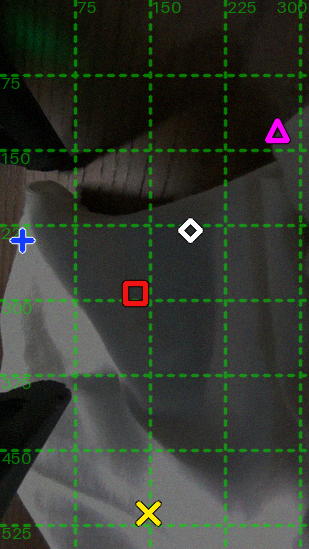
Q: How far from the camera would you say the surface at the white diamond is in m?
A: 0.07 metres
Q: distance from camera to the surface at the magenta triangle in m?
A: 0.06 metres
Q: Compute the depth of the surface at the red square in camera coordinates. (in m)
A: 0.08 metres
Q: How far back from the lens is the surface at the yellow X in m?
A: 0.09 metres
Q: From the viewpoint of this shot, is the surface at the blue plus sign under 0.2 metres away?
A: yes
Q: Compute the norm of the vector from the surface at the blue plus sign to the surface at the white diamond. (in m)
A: 0.05 metres
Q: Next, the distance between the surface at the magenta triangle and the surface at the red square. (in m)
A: 0.05 metres
